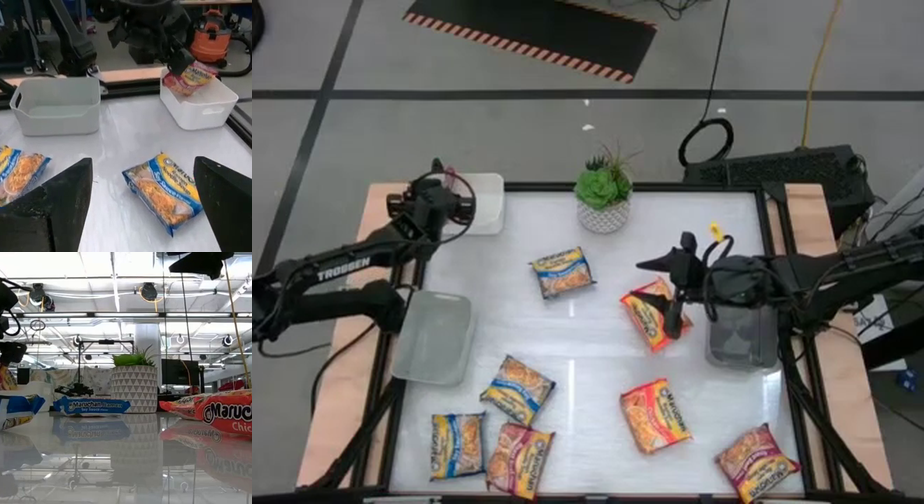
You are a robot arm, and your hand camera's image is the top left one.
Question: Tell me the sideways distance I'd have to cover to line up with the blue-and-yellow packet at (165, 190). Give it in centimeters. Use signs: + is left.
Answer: -6.3

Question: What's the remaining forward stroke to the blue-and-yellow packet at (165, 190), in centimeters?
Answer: 22.0

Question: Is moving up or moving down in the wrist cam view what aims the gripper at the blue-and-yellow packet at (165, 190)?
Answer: down

